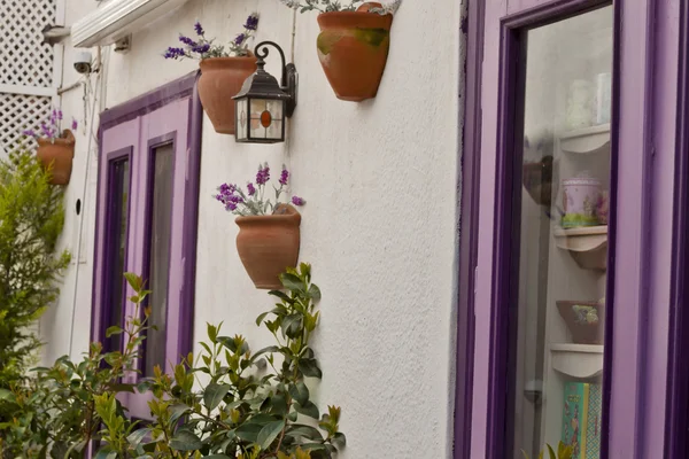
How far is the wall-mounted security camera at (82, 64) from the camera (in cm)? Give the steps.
Endpoints: (82, 51), (82, 74)
True size ≈ 13.3 cm
Size in the image = 74 - 51 = 23 px
Focal length ≈ 1260 px
Distance from the camera = focal length × true size / size in the image = 1260 × 13.3 / 23 = 728.6 cm
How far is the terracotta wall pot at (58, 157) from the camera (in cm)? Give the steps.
Endpoints: (64, 129), (64, 186)
True size ≈ 33.7 cm
Size in the image = 186 - 129 = 57 px
Distance from the camera = focal length × true size / size in the image = 1260 × 33.7 / 57 = 744.9 cm
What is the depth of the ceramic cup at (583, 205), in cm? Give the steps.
Endpoints: (581, 176), (580, 226)
True size ≈ 11.9 cm
Size in the image = √((581 - 580)² + (226 - 176)²) = 50 px
Distance from the camera = focal length × true size / size in the image = 1260 × 11.9 / 50 = 299.9 cm
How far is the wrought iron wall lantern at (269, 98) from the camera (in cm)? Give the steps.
Endpoints: (267, 41), (262, 143)
True size ≈ 35.8 cm
Size in the image = √((267 - 262)² + (143 - 41)²) = 102 px
Distance from the camera = focal length × true size / size in the image = 1260 × 35.8 / 102 = 442.2 cm
